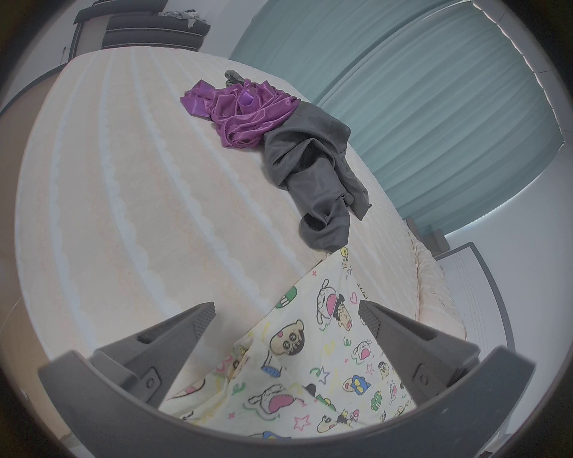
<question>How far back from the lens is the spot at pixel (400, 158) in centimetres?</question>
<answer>107.0 centimetres</answer>
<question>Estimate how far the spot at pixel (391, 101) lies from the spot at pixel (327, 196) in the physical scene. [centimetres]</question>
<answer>142.9 centimetres</answer>
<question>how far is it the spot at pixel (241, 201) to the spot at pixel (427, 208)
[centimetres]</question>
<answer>167.2 centimetres</answer>
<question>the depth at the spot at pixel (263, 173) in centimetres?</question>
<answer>26.5 centimetres</answer>
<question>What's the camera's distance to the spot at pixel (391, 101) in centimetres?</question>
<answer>88.5 centimetres</answer>
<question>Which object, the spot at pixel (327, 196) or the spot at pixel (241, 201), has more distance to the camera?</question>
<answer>the spot at pixel (327, 196)</answer>
